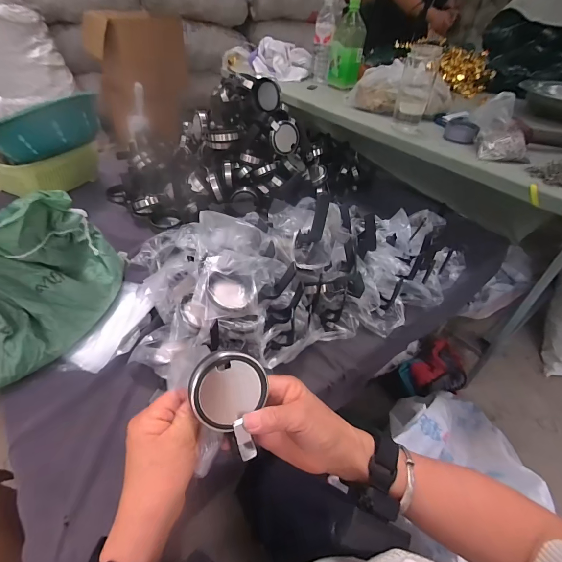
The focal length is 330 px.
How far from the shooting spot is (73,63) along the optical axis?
206.9cm

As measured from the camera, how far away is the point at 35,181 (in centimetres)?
73.0

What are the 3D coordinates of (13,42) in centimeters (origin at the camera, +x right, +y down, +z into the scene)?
(-131.6, -117.6, 161.6)

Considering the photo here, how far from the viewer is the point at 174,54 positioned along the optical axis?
5.807 ft

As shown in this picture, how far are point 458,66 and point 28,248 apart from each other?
4.275 feet

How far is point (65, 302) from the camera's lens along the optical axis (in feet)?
1.560

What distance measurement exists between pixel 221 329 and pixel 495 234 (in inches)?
27.40

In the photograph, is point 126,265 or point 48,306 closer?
point 48,306

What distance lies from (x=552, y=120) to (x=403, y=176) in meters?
0.390

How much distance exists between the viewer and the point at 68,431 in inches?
16.07

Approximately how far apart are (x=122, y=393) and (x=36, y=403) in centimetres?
10.9

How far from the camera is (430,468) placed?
0.319 meters

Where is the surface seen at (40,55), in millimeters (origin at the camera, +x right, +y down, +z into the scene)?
(-1264, -1184, 1723)

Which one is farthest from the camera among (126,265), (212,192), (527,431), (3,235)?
(527,431)

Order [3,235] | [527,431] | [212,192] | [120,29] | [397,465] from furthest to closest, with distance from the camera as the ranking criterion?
[120,29]
[527,431]
[212,192]
[3,235]
[397,465]

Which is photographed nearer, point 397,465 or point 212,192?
point 397,465

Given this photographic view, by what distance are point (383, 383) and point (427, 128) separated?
0.668 metres

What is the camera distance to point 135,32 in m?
1.664

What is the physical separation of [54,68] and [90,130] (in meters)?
1.529

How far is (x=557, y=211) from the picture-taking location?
1.799ft

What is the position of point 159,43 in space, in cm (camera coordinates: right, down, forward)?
(-63.6, -124.5, 172.2)

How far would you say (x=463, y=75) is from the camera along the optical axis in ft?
3.515

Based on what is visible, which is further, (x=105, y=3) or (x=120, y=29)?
(x=105, y=3)
